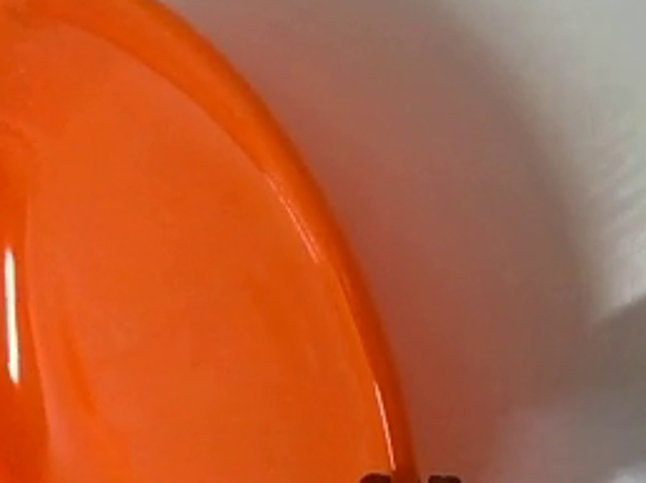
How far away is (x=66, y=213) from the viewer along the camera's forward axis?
210 millimetres

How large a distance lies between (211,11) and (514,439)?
0.302 ft

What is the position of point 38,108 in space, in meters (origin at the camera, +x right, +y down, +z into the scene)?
(-0.054, -0.025, 0.202)

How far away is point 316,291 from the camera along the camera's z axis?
167mm

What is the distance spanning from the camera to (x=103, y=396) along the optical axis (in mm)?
219

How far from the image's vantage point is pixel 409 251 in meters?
0.166

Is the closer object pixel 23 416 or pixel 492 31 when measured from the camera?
pixel 492 31

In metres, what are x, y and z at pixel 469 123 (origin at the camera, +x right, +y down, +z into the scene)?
(0.023, -0.018, 0.155)

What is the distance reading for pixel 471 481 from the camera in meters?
0.166

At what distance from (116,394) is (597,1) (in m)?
0.131

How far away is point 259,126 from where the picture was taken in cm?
14.8

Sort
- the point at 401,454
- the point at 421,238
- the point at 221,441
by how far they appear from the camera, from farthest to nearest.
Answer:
the point at 221,441 > the point at 421,238 > the point at 401,454

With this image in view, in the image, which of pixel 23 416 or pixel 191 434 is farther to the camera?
pixel 23 416

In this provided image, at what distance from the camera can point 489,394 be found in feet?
0.527

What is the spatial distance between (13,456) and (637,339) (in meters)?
0.153

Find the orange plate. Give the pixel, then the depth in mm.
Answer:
[131,311], 205 mm

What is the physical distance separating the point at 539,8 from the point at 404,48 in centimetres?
2.4

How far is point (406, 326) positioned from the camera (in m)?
0.169
